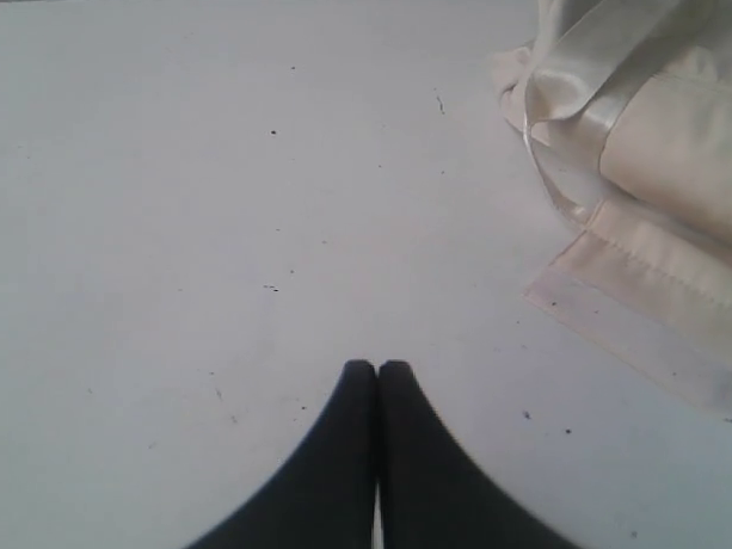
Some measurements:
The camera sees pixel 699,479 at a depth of 0.228 m.
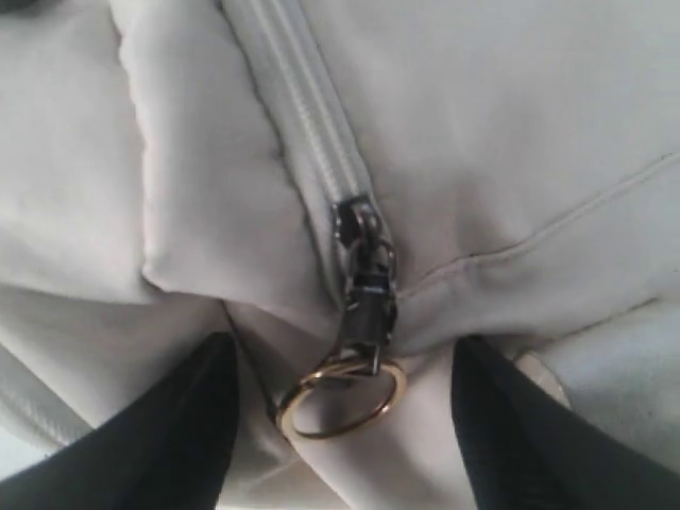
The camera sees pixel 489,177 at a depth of 0.111 m.
